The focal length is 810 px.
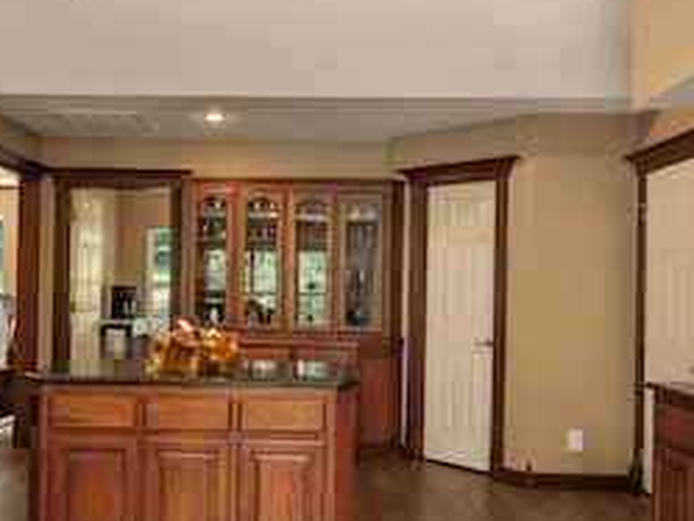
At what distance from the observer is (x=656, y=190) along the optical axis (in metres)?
5.06

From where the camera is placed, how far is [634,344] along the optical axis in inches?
207

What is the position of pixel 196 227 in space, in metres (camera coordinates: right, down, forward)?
(-1.19, -0.25, 6.25)

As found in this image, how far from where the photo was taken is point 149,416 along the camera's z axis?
3286 millimetres

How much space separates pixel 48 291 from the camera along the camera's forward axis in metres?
6.18

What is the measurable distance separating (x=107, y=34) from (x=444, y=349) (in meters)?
3.19

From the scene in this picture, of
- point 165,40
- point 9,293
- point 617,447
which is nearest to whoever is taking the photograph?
point 165,40

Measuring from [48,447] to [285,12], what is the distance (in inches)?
97.7

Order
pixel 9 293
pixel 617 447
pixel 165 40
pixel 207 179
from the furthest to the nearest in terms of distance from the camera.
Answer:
pixel 9 293 > pixel 207 179 > pixel 617 447 > pixel 165 40

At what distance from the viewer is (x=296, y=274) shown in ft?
20.5

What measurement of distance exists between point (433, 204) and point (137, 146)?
2.31 metres

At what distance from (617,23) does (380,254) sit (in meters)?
2.55

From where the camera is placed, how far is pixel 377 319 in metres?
6.25

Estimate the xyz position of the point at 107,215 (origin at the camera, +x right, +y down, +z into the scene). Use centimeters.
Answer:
(-260, -47, 855)

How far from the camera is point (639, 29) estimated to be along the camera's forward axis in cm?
343

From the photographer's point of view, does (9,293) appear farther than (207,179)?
Yes

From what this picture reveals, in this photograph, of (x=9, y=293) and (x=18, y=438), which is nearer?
(x=18, y=438)

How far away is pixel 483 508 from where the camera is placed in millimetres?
4737

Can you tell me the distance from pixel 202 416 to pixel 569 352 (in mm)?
2872

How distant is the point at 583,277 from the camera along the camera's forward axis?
5.36m

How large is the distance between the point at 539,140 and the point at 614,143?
0.47 meters

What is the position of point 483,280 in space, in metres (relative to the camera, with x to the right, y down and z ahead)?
(0.94, 0.15, 5.73)
